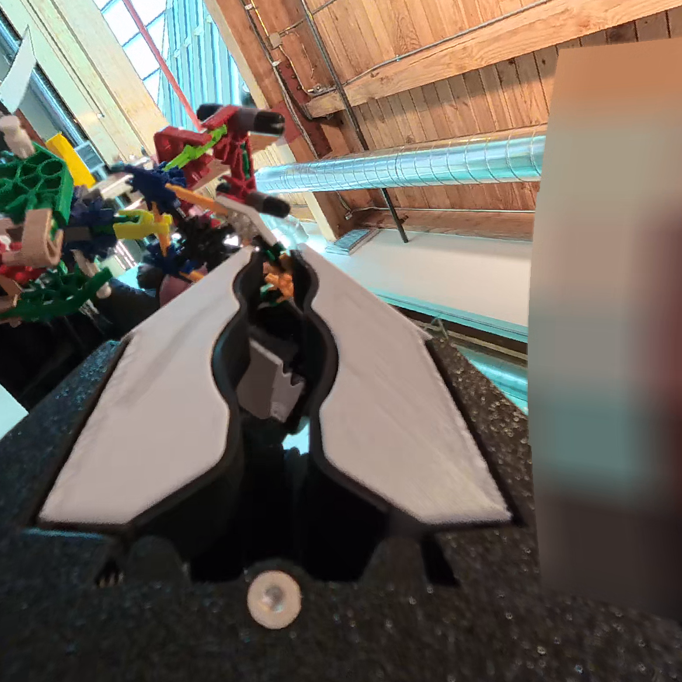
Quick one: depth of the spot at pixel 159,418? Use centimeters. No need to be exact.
approx. 8 cm
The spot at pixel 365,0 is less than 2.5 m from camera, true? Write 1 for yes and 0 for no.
0
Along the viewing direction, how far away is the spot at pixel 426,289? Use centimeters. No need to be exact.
approx. 335 cm
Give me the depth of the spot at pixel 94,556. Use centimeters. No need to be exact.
approx. 6 cm
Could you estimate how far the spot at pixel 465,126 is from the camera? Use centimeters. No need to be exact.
approx. 334 cm
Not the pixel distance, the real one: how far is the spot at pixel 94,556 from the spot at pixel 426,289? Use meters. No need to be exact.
approx. 3.37 m
